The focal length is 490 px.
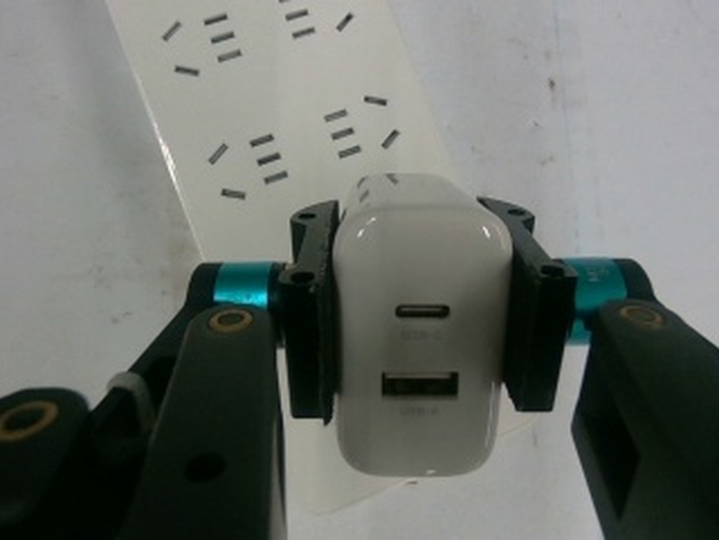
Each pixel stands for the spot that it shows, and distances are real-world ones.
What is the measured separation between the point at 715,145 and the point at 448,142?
120 millimetres

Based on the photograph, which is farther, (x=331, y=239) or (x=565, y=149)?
(x=565, y=149)

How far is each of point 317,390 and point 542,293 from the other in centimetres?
4.2

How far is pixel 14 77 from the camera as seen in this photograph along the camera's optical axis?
0.178m

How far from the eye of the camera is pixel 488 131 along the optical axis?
0.196m

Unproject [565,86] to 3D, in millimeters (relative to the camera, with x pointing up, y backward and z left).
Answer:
(76, -201, -86)

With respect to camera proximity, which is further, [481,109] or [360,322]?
[481,109]

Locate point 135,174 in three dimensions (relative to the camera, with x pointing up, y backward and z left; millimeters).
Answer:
(35, -180, 82)

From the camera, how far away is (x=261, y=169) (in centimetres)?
15.6

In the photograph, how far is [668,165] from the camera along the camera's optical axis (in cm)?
20.4

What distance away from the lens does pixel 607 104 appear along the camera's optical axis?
7.99 inches

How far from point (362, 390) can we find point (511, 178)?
0.436 ft

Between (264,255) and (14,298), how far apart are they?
9.5 centimetres

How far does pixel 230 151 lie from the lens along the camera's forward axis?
0.155 metres

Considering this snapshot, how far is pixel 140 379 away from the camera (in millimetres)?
72

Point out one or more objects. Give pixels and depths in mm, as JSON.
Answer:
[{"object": "white charger", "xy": [419, 327], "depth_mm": 89}]

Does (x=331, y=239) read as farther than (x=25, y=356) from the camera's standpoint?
No

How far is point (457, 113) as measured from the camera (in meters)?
0.195
